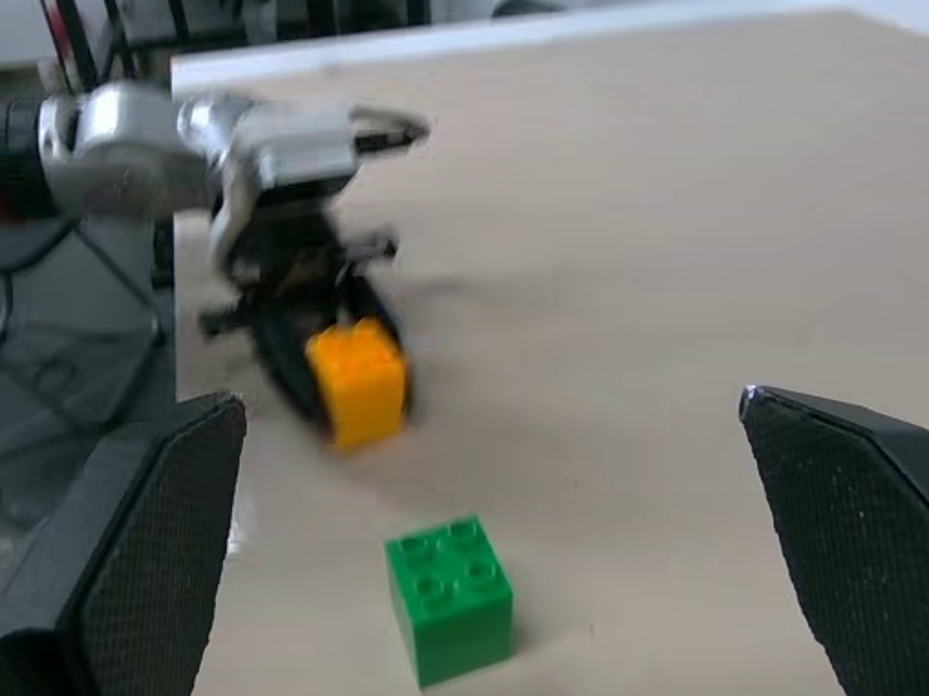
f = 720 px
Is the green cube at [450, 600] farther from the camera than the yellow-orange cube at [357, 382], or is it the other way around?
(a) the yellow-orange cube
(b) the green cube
(a) the yellow-orange cube

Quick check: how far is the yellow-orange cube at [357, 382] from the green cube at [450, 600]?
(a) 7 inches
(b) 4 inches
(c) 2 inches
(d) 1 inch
(b) 4 inches

